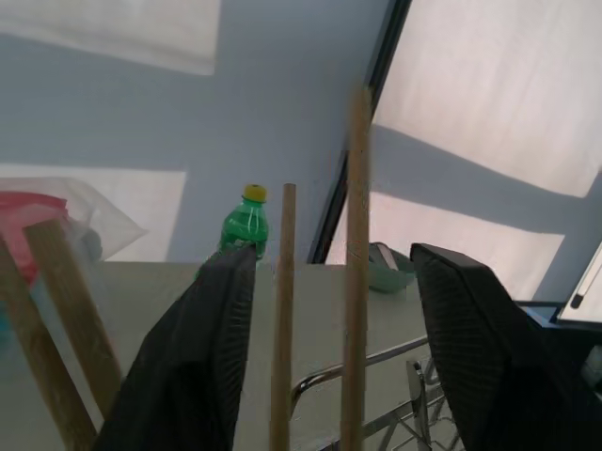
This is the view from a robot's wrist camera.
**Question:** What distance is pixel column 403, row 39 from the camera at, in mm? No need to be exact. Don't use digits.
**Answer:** eight hundred eighty-four millimetres

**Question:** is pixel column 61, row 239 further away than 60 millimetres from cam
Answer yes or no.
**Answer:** yes

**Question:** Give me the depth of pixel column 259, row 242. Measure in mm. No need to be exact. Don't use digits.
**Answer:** five hundred sixteen millimetres

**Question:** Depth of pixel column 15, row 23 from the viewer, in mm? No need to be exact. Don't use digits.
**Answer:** five hundred thirty-one millimetres

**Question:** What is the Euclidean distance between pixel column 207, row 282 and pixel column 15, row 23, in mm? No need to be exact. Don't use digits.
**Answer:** six hundred seventy-five millimetres

